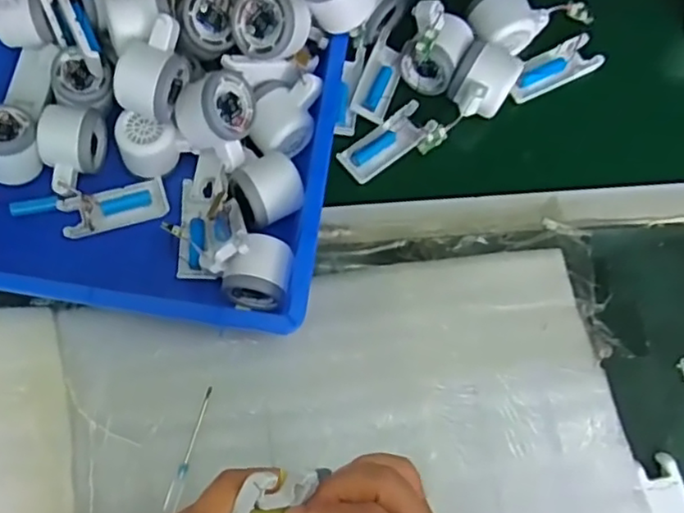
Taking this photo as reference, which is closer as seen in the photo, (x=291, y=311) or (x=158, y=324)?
(x=291, y=311)

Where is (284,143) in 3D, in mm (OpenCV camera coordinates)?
(-60, -104, 607)

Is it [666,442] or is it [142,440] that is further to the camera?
[666,442]

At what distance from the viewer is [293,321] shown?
20.17 inches

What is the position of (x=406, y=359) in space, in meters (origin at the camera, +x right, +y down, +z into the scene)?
(0.057, 0.099, 0.584)

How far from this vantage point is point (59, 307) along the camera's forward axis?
0.548m

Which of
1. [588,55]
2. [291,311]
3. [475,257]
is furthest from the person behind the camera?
[588,55]

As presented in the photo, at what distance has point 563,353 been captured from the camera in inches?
23.85

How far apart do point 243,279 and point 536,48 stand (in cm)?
41.5

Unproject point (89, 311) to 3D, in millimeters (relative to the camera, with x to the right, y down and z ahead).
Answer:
(-242, 51, 552)

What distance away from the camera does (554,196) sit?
677 mm

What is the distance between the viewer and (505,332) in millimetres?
608

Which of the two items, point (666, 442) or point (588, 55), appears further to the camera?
point (588, 55)

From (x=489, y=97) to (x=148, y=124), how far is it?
327mm

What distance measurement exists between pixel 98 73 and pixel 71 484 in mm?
392

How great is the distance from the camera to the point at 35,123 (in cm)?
56.4

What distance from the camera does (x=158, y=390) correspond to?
54.3 centimetres

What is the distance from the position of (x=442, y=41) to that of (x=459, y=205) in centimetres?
16.1

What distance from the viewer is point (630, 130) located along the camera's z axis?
738 mm

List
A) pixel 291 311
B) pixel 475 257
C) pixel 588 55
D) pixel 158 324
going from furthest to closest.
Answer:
1. pixel 588 55
2. pixel 475 257
3. pixel 158 324
4. pixel 291 311

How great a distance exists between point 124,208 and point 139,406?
19.6cm

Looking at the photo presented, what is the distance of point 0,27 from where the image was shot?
0.591m
